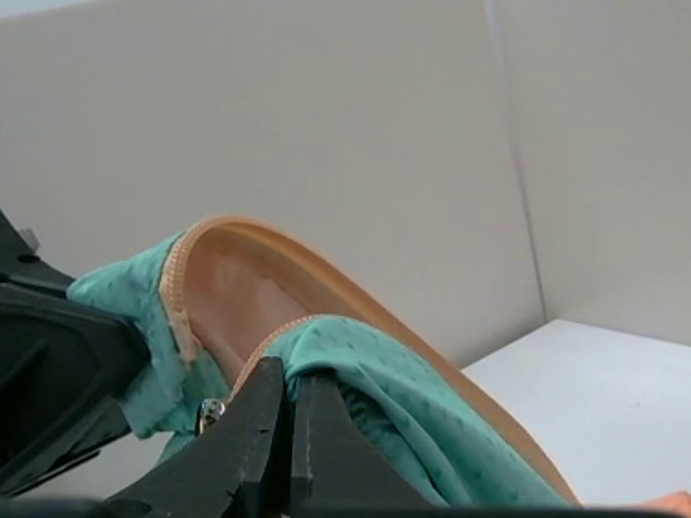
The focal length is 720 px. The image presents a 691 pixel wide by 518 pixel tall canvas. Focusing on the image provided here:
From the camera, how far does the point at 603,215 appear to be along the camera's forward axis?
0.904m

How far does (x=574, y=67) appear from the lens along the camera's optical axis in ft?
2.822

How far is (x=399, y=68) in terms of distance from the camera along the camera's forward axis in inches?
34.74

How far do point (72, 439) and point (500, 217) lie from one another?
853 millimetres

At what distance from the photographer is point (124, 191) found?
721 millimetres

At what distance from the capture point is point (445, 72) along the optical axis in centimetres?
92.0

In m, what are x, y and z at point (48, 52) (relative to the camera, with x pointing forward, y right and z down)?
(0.670, -0.278, -0.193)

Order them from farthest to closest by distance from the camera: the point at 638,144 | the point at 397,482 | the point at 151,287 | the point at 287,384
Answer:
1. the point at 638,144
2. the point at 151,287
3. the point at 287,384
4. the point at 397,482

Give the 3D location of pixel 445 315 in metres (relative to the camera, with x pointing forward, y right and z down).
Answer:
(0.964, 0.132, 0.075)

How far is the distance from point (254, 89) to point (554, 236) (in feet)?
1.504

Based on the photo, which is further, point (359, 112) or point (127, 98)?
point (359, 112)

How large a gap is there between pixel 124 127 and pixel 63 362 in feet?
1.834

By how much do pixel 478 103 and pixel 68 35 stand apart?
51.5 centimetres

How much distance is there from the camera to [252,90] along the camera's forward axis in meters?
0.783

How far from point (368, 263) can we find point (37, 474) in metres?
0.692

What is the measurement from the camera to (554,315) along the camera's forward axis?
104.1 cm

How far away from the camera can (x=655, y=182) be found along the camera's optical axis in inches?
32.42

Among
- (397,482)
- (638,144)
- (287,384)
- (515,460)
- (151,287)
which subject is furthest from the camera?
(638,144)

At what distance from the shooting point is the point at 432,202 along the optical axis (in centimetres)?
93.3

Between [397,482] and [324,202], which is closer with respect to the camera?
[397,482]

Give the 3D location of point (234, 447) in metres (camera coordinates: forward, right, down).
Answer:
(0.094, -0.015, 0.025)

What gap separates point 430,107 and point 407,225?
0.491 feet
